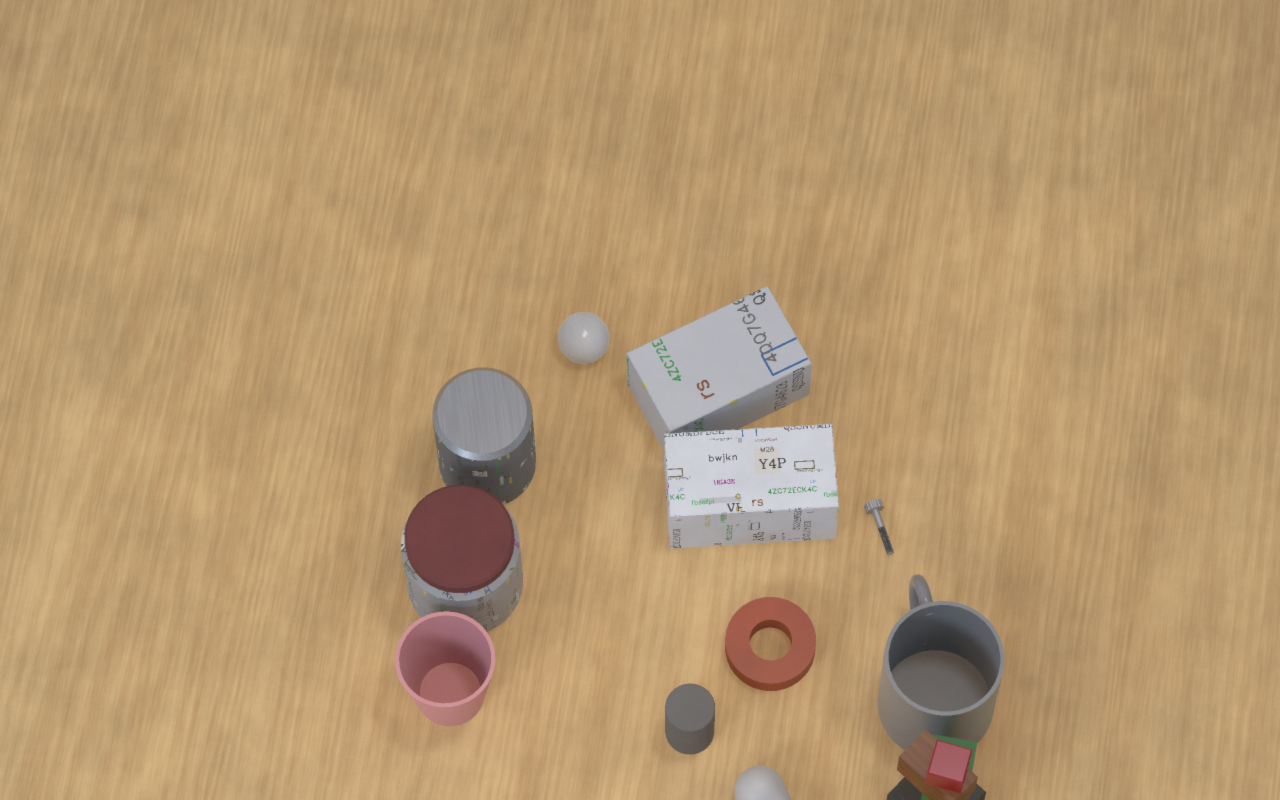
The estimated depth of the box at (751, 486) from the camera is 3.24m.
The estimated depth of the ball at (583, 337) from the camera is 3.32m.
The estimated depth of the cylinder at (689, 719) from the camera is 3.19m.
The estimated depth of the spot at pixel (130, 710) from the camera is 3.26m.
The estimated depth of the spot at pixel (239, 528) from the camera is 3.31m.
